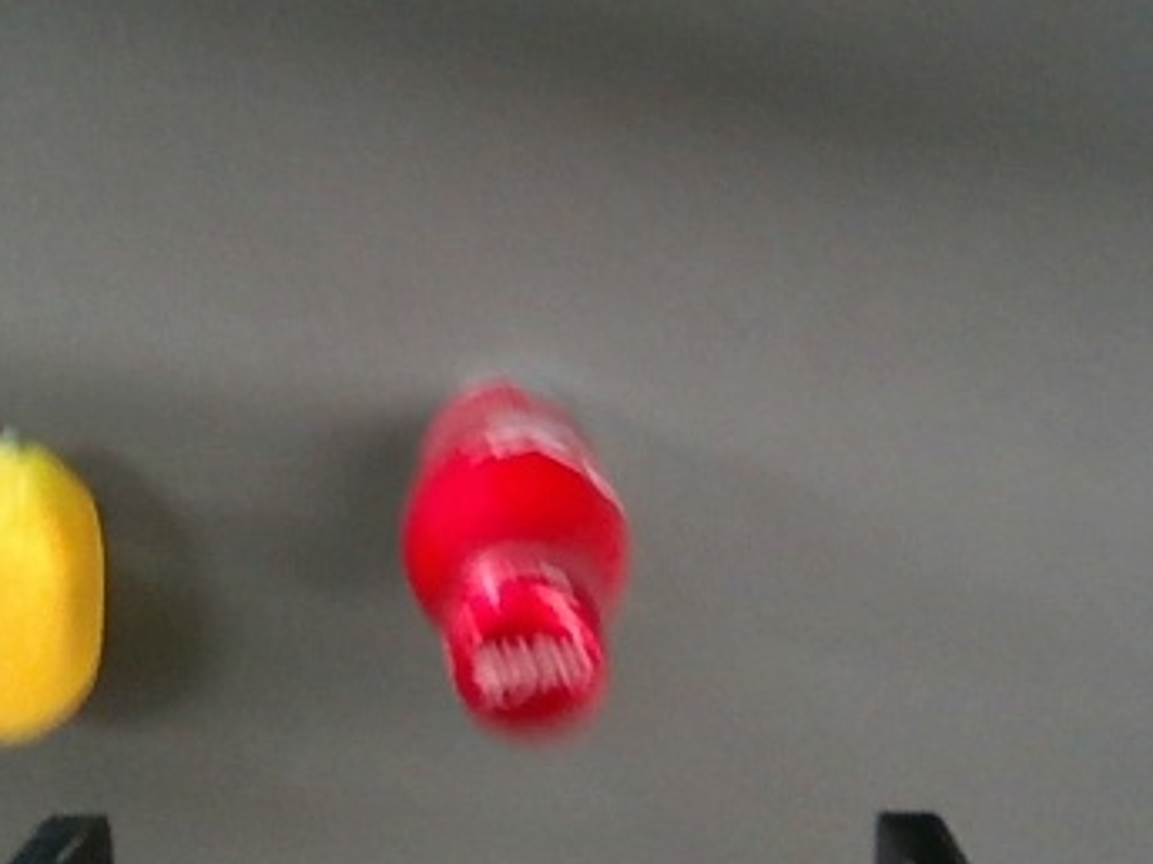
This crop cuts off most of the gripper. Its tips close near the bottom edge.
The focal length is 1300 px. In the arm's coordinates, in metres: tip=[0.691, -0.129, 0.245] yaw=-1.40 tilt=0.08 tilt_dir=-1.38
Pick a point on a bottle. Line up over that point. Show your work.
Bottle: pixel (514, 517)
Where the gripper would land: (473, 653)
Offset right in the image ≈ 0.009 m
Offset up in the image ≈ 0.014 m
Image right, in the arm's axes = (cos(yaw), sin(yaw)) = (cos(-1.40), sin(-1.40)) = (0.170, -0.985)
Image up, in the arm's axes = (-sin(yaw), cos(yaw)) = (0.985, 0.170)
Move = offset right · image right + offset up · image up = 0.009 · (0.170, -0.985) + 0.014 · (0.985, 0.170) = (0.015, -0.006) m
Goal = tip + move = (0.691, -0.129) + (0.015, -0.006) = (0.706, -0.135) m
Length of the move = √(0.015² + (-0.006)²) = 0.016 m
Lined up before moving (within 0.02 m)? 0.016 < 0.02, so yes
